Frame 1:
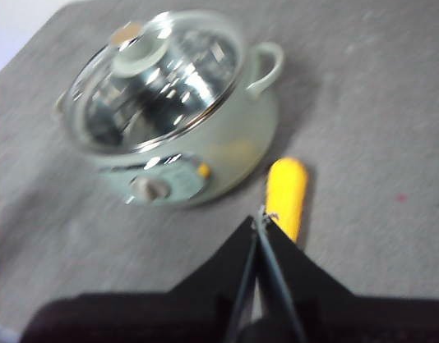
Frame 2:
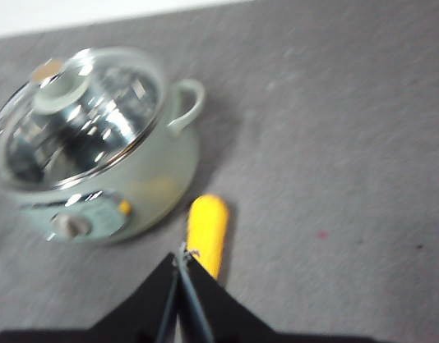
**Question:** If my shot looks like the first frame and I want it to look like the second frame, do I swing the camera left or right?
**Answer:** right

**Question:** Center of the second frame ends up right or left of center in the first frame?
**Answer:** right

